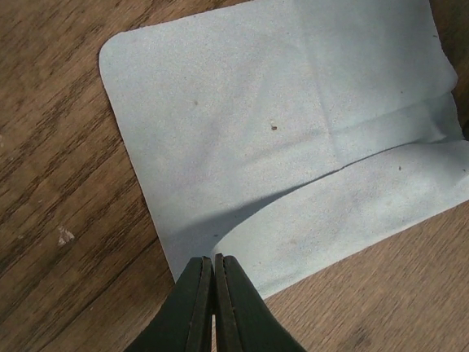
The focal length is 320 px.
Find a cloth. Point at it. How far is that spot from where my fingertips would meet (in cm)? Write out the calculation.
Where the fingertips would meet: pixel (213, 275), depth: about 9.5 cm
Cloth: pixel (291, 129), depth: about 12.0 cm
Forward = object depth - fingertip depth = 12.0 - 9.5 = 2.5 cm
Right of the fingertips: about 2.9 cm
Down from the fingertips: about -4.6 cm
Straight-line distance = sqrt(forward^2 + right^2 + down^2) = sqrt(2.5^2 + 2.9^2 + (-4.6)^2) = 6.0 cm
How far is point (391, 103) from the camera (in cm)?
12.9
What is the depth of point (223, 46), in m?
0.114
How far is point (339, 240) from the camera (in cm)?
12.5
